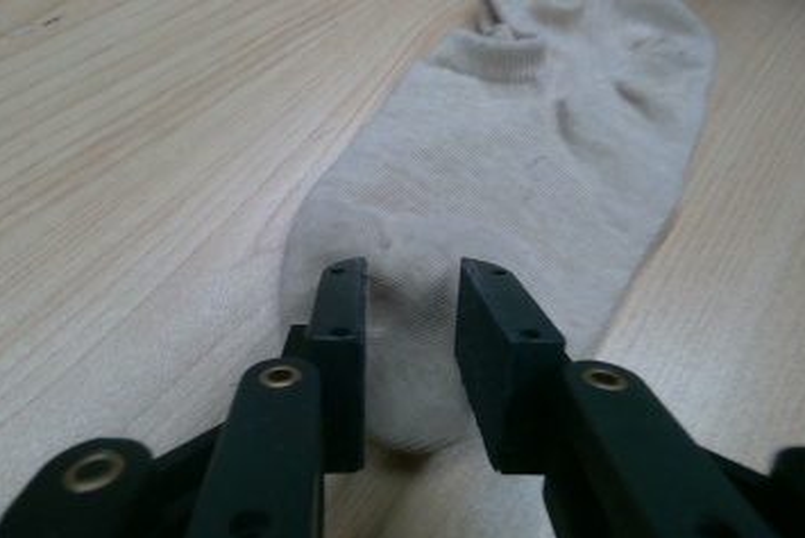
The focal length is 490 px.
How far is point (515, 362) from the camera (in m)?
0.071
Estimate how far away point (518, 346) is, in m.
0.070
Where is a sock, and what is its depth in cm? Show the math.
Position in the image: (513, 164)
Edge pixels: (385, 103), (620, 296)
Size in the image = √((620 − 385)² + (296 − 103)²) = 304 px
True size ≈ 8.6 cm
Distance from the camera = focal length × true size / size in the image = 490 × 8.6 / 304 = 13.9 cm
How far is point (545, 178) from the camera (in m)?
0.137
